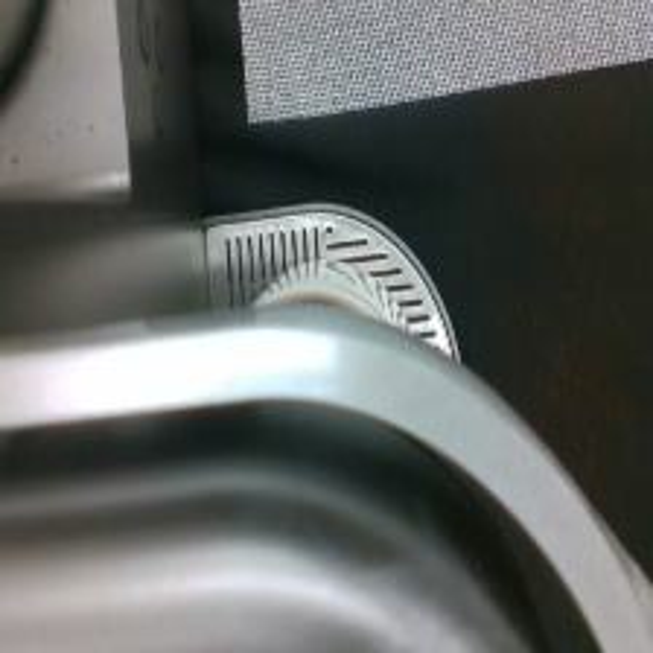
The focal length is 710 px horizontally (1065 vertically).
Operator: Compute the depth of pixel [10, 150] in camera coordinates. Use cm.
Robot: 25.4 cm from the camera.
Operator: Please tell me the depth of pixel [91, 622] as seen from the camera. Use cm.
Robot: Depth: 8.8 cm.
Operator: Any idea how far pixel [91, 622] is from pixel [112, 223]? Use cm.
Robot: Around 16.3 cm, point to point.
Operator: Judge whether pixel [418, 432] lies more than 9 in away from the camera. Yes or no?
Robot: no
